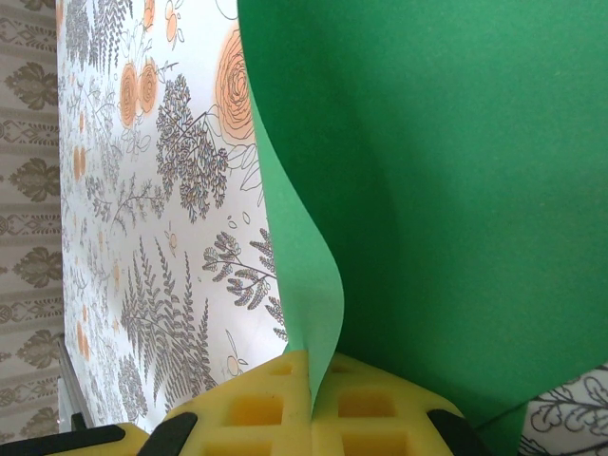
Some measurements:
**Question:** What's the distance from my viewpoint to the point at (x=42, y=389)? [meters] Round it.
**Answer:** 0.62 m

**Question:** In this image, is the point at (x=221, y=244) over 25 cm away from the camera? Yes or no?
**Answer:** no

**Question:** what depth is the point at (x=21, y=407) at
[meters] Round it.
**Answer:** 0.61 m

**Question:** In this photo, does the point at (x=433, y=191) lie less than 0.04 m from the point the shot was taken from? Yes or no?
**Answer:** no

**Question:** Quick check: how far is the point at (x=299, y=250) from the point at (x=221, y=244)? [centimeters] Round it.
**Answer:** 7 cm

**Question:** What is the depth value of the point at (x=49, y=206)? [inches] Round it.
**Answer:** 23 in

